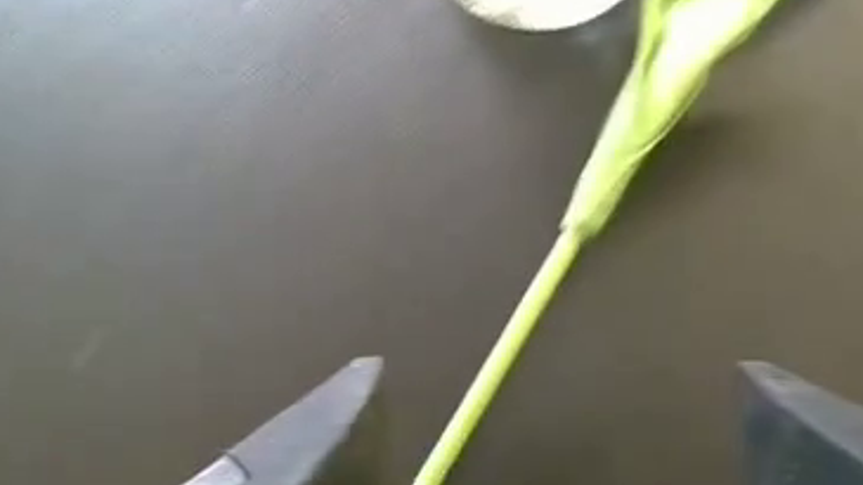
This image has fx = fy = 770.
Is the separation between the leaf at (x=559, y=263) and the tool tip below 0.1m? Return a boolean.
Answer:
true
